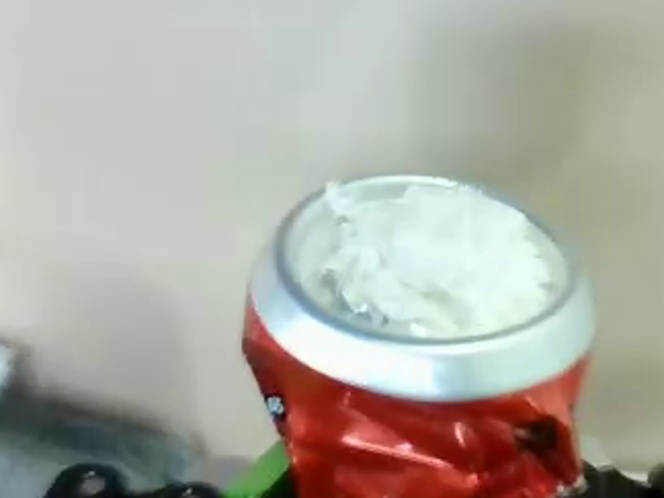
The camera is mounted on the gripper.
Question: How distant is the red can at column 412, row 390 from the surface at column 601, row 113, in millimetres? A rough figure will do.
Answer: 158 millimetres

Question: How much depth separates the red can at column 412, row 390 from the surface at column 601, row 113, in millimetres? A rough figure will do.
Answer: 125 millimetres

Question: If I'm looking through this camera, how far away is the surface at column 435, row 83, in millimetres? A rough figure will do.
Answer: 232 millimetres

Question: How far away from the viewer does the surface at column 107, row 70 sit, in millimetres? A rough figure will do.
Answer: 259 millimetres

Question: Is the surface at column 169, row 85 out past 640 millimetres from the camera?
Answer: Nope

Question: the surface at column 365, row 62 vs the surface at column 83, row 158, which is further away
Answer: The surface at column 83, row 158

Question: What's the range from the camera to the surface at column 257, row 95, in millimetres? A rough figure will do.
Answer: 248 millimetres

